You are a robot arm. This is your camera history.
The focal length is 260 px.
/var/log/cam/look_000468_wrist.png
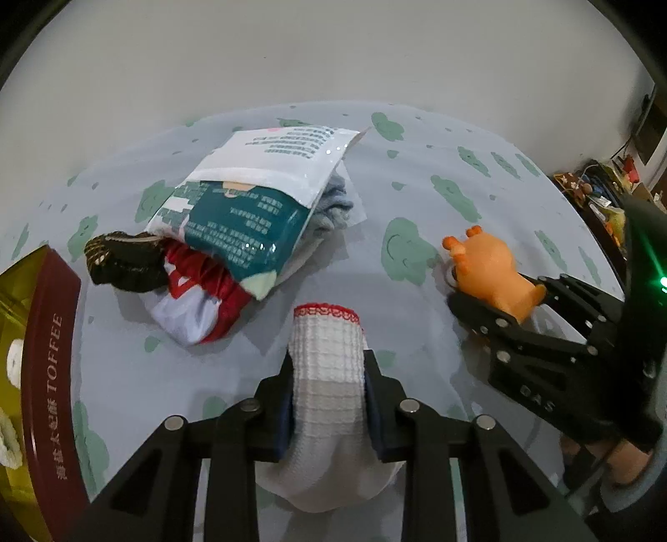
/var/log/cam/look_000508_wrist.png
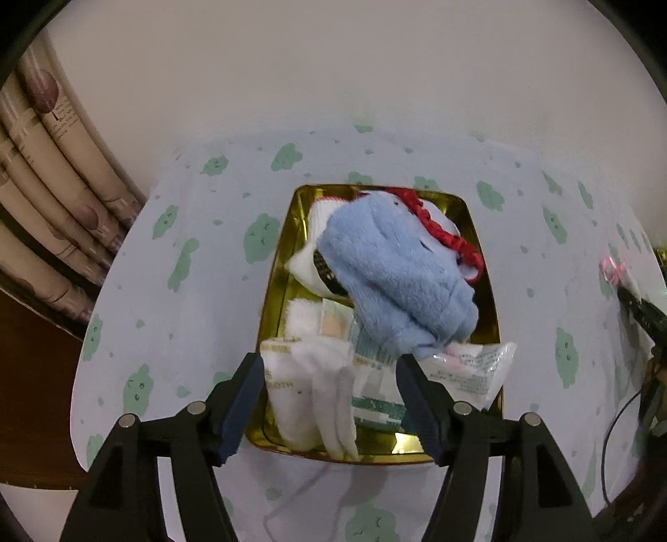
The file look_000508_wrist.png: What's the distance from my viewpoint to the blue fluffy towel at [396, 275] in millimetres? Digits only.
135

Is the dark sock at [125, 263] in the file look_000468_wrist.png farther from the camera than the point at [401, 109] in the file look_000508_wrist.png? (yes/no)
no

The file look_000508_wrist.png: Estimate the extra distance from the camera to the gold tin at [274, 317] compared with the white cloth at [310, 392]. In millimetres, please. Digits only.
51

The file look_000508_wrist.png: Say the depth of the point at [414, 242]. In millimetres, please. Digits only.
152

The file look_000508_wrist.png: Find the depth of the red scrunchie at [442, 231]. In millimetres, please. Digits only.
195

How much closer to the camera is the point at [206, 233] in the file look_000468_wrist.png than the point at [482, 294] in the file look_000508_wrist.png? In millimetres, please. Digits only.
83

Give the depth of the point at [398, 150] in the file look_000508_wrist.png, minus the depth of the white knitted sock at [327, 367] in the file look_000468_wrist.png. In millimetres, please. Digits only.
251

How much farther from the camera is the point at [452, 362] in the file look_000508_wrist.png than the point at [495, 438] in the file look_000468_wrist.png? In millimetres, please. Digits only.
85

